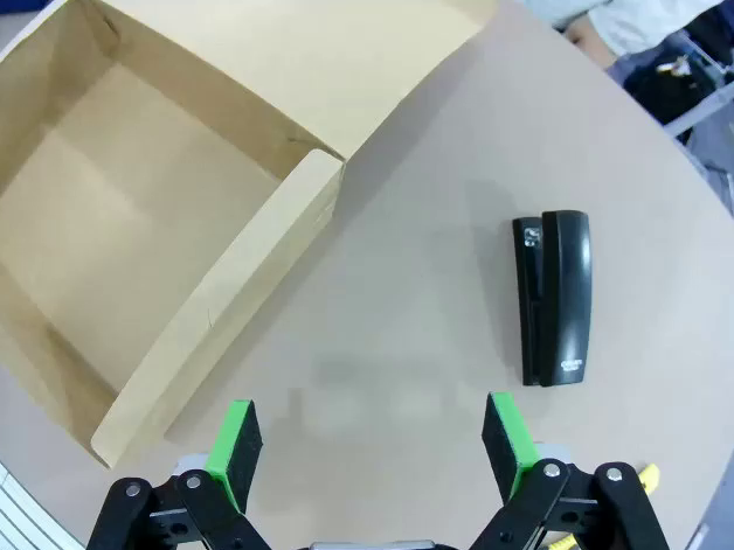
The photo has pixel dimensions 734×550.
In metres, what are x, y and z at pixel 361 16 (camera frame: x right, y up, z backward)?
(-0.003, 0.154, -0.220)

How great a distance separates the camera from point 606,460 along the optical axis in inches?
10.72

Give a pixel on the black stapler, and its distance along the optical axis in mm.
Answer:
[555, 297], 247 mm

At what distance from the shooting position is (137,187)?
0.844 feet

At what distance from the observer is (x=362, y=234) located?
274mm

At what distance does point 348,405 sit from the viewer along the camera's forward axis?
0.832ft

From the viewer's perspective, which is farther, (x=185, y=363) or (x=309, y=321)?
(x=309, y=321)

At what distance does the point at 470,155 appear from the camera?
0.30 meters

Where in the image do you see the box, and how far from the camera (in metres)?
(166, 229), 0.256 metres

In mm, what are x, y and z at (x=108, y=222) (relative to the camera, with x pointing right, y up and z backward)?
(-176, 37, -249)

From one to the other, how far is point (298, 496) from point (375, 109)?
0.23 m

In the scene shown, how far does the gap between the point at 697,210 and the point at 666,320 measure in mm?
133

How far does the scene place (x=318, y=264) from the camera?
266mm

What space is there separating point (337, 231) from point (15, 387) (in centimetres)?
26.0

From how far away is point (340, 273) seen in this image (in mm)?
268

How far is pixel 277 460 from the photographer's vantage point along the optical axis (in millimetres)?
241

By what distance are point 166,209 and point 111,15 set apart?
14.0cm

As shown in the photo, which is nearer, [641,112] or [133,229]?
[133,229]

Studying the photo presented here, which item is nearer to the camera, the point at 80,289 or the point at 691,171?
the point at 80,289
